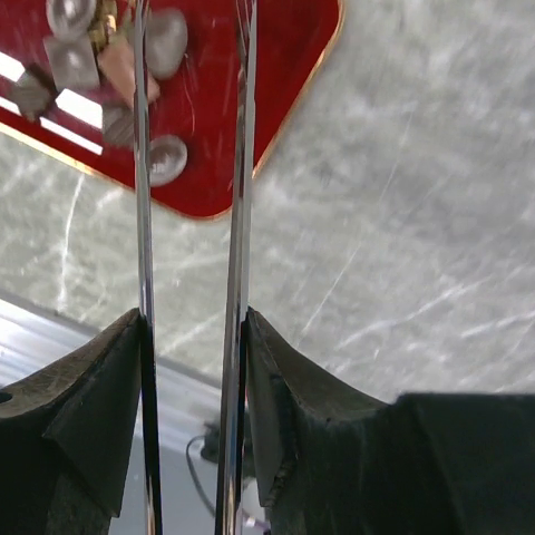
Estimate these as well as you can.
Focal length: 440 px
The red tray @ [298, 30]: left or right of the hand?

Easy: right.

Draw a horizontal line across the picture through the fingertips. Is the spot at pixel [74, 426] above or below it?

In the picture, the spot at pixel [74, 426] is below the fingertips.

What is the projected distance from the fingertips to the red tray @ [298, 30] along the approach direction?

It's 19.4 cm.

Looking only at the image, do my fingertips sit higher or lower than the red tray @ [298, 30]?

In the image, the fingertips appear lower than the red tray @ [298, 30].

